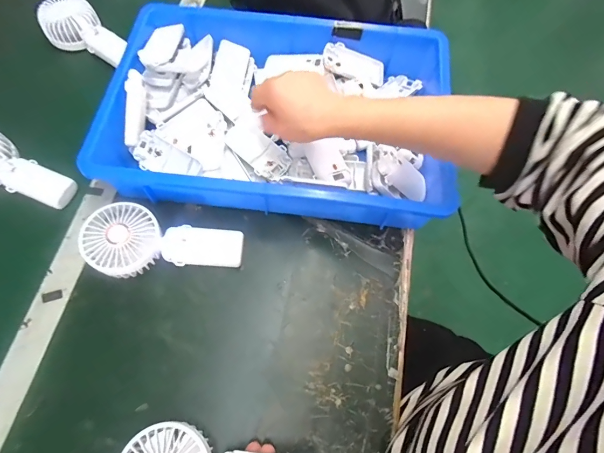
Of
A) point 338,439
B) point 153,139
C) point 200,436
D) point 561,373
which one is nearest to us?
point 561,373

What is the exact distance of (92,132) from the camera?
40.3cm

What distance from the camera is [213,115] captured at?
481mm

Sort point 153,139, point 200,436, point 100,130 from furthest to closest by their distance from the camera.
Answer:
point 153,139
point 100,130
point 200,436

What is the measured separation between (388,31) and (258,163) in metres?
0.262

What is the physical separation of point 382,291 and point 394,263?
41 mm

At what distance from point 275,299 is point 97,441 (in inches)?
9.23

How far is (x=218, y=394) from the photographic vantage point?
362 millimetres

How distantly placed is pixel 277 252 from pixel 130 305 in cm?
18.3

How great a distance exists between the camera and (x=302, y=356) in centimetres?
38.2

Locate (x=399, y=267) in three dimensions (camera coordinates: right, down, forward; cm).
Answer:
(12.1, 5.3, 42.9)

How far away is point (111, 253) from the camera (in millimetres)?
383

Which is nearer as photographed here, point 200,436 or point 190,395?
point 200,436

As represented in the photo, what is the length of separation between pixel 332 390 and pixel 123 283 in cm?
27.1

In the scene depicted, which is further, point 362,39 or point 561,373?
point 362,39

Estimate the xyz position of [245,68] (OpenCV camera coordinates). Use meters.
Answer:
(-0.086, -0.235, 0.529)

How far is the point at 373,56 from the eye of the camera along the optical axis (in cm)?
53.3

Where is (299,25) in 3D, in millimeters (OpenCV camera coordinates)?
(-5, -287, 512)

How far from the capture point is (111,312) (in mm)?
381

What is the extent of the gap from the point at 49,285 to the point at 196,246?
18.5 cm

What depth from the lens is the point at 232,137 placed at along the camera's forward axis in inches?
18.50

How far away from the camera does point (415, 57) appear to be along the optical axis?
520 millimetres

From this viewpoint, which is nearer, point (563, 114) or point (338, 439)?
point (563, 114)
